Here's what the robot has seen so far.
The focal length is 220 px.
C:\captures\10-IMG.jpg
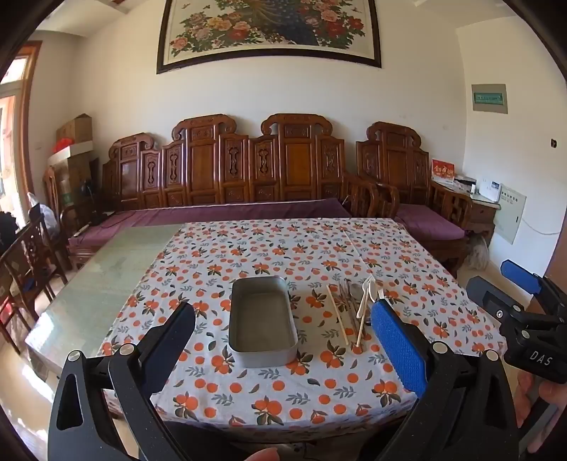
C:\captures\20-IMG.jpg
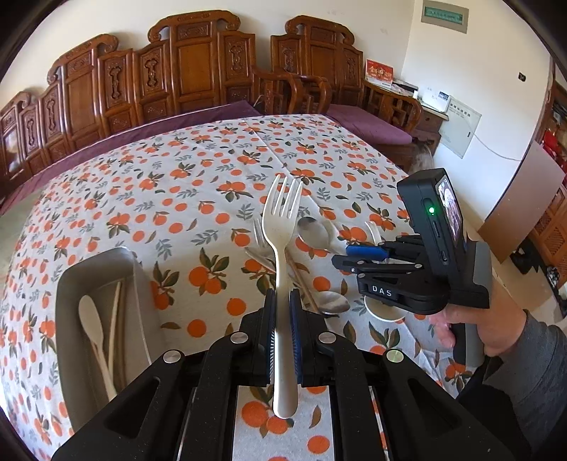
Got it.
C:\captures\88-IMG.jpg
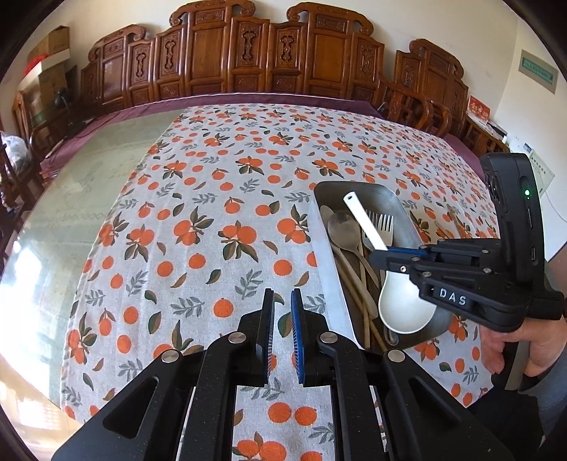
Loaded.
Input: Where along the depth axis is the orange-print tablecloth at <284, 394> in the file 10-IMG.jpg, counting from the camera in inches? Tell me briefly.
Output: It's roughly 11.9 in from the lens.
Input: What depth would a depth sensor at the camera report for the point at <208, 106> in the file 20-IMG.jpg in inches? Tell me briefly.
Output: Its depth is about 39.7 in.
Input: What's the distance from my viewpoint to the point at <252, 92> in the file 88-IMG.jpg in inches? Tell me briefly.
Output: Roughly 39.8 in from the viewpoint.
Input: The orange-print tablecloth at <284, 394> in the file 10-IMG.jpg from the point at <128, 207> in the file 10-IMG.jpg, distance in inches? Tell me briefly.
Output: About 74.9 in.
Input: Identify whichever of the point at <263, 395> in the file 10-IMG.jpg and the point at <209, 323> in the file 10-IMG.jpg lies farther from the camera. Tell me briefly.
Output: The point at <209, 323> in the file 10-IMG.jpg is further away.
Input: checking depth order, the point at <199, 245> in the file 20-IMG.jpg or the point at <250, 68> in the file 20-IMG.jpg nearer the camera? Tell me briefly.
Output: The point at <199, 245> in the file 20-IMG.jpg, I think.
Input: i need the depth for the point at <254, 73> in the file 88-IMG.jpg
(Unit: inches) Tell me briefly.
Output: It's roughly 38.4 in from the lens.
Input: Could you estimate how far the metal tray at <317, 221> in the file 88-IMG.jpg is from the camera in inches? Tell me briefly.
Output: 9.3 in.
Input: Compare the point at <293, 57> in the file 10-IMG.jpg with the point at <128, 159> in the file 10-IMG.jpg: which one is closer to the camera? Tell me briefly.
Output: The point at <293, 57> in the file 10-IMG.jpg is nearer the lens.
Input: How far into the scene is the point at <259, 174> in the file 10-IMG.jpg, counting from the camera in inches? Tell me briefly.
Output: Estimated at 59.8 in.
